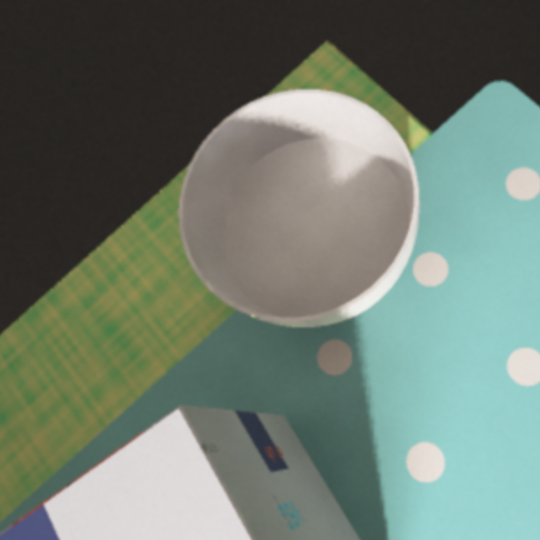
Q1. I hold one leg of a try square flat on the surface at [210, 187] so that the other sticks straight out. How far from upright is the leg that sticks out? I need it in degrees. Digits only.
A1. 84

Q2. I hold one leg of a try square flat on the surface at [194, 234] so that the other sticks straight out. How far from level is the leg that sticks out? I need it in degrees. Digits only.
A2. 3

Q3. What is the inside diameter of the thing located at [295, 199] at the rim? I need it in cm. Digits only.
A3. 9.9

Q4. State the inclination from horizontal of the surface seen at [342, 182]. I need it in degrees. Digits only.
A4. 0

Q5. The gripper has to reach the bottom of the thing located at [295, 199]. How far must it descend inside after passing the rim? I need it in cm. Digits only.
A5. 3.8

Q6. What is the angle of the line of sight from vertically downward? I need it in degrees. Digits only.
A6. 20

